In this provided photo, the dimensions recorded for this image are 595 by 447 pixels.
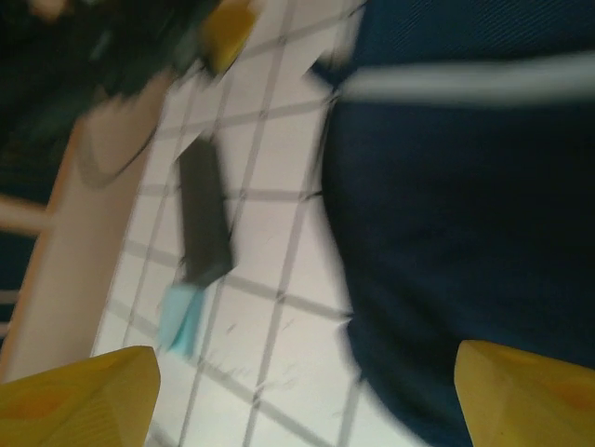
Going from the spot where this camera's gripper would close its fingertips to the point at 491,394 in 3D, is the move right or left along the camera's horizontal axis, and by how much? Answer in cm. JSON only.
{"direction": "right", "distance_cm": 3.9}

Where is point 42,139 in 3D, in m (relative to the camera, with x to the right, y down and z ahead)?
(-0.159, -0.055, 0.226)

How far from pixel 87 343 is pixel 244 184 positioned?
17.70 inches

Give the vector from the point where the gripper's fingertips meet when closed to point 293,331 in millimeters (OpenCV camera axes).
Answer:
(-6, 60, 240)

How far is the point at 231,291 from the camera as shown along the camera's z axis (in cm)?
40.6

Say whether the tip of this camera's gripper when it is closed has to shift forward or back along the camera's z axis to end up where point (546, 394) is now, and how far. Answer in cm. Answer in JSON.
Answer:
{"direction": "back", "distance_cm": 2.9}

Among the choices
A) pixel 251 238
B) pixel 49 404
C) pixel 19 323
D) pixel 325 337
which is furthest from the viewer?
pixel 19 323

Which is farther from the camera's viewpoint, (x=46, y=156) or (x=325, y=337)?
(x=46, y=156)

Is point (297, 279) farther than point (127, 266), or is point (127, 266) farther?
point (127, 266)

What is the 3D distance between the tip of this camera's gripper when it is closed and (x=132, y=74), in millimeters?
218

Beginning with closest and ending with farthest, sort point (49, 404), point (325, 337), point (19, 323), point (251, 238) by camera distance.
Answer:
point (49, 404) → point (325, 337) → point (251, 238) → point (19, 323)

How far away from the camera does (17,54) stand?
20.1 cm

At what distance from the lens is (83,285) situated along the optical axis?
2.123ft

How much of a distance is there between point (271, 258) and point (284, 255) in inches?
0.67

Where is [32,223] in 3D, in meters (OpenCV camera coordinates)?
(-0.434, -0.007, 0.595)

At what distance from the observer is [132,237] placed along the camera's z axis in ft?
2.02

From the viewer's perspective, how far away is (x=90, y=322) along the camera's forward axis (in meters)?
0.66

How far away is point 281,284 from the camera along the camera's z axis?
0.36m

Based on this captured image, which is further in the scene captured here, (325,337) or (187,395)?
(187,395)

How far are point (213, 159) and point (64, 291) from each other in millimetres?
390

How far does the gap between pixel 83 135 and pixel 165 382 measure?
44.7 centimetres

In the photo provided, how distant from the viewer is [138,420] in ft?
0.28

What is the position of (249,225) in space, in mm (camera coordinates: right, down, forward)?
(-53, -2, 412)

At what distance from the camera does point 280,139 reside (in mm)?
411

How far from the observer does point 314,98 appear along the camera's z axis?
387mm

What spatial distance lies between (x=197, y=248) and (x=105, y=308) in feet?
1.01

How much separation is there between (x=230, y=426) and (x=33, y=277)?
45.8 cm
